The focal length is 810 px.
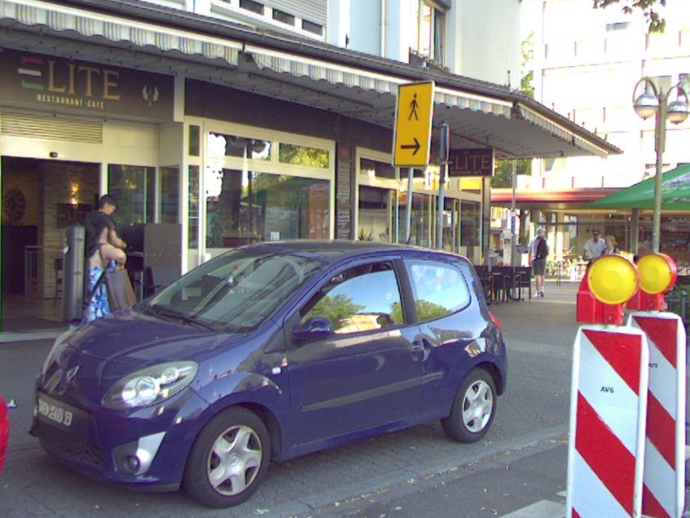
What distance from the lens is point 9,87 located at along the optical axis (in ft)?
30.8

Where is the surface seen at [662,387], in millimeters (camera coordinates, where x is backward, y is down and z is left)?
(-8606, 1288, -3301)

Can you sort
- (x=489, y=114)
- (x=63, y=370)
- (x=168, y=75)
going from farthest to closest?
(x=489, y=114) → (x=168, y=75) → (x=63, y=370)

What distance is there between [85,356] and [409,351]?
7.12 ft

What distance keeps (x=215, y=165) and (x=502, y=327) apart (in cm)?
664

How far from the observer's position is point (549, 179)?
117 ft

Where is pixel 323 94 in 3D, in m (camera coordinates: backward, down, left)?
(-12.33, -2.42, 0.34)

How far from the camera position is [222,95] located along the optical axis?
460 inches

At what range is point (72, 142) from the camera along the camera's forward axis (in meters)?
10.7

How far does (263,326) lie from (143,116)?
24.0 feet

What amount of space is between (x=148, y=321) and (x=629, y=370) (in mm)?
6502

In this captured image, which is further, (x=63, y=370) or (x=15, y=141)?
(x=15, y=141)

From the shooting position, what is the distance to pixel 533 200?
3449 cm

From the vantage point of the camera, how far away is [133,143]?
1137cm

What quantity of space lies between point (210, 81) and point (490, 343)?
6.64 metres

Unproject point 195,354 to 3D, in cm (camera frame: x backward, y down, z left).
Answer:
(-454, 52, 85)

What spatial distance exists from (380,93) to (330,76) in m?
2.73

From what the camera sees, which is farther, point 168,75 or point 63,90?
point 168,75

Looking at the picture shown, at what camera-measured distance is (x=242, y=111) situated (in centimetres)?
1197

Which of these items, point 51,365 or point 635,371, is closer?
point 51,365

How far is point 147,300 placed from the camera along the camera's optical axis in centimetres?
568

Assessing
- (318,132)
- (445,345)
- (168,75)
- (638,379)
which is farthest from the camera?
(318,132)

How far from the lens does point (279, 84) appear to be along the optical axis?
11246mm
